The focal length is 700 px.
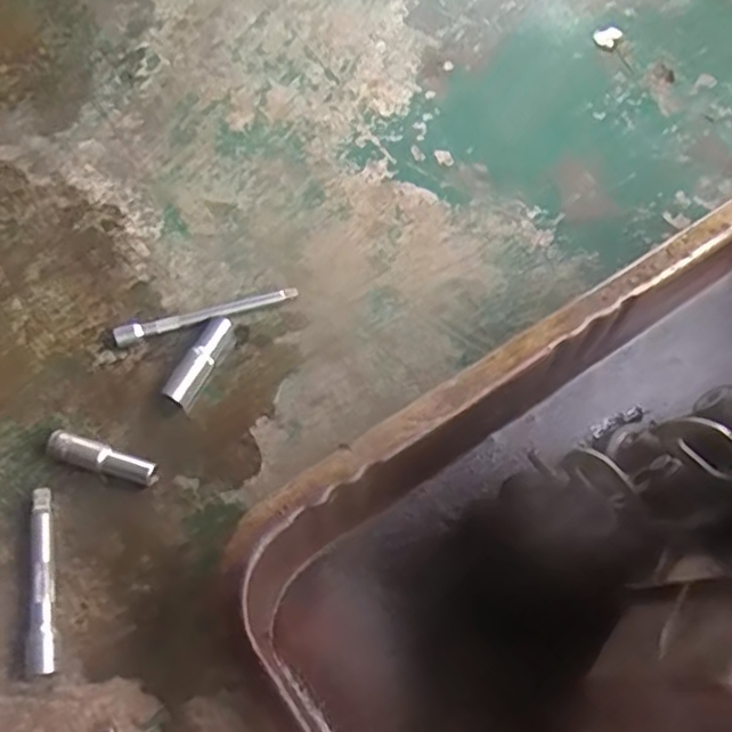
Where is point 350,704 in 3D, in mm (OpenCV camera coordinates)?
(-10, 220, 458)

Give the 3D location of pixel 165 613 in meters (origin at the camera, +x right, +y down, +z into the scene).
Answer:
(-0.138, 0.171, 0.484)

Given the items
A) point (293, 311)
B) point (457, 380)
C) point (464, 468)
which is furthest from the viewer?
point (293, 311)

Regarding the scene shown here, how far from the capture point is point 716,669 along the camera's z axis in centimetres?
29.5

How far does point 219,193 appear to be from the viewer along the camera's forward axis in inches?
25.49

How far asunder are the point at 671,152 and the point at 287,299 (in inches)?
16.00

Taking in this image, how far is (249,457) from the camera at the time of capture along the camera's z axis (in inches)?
21.28

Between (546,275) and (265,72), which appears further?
(265,72)

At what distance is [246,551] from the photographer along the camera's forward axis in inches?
16.00

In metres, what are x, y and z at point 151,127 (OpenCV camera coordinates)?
(-0.206, -0.228, 0.673)

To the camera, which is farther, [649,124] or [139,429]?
[649,124]

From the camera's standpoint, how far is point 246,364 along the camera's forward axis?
0.575 m

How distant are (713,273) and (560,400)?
18.9cm

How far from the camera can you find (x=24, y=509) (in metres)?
0.513

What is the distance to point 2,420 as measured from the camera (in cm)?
54.0

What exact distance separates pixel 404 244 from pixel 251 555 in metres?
0.330

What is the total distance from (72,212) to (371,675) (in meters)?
0.460

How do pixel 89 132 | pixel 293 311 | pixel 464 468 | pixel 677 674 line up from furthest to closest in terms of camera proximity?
pixel 89 132 → pixel 293 311 → pixel 464 468 → pixel 677 674

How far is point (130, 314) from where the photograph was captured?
58.6cm

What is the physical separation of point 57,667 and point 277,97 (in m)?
0.535

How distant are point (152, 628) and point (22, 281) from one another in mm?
310

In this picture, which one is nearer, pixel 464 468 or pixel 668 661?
pixel 668 661

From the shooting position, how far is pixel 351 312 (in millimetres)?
603
